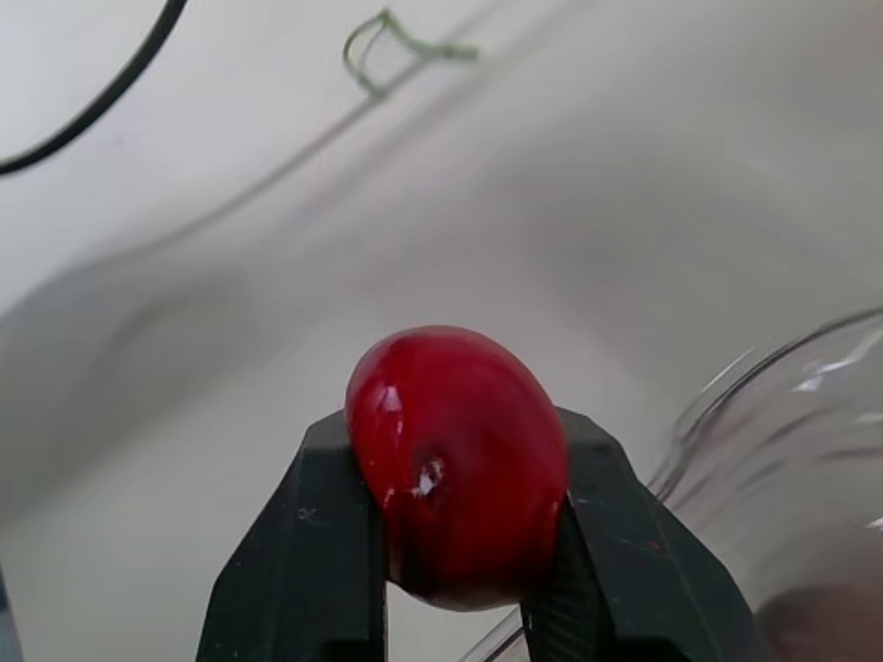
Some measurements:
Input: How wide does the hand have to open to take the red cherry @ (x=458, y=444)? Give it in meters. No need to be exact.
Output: About 0.02 meters.
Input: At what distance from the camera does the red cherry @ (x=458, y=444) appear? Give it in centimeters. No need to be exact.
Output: 7 centimeters.
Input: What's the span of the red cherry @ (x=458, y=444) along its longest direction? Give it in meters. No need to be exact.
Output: I'd guess 0.03 meters.
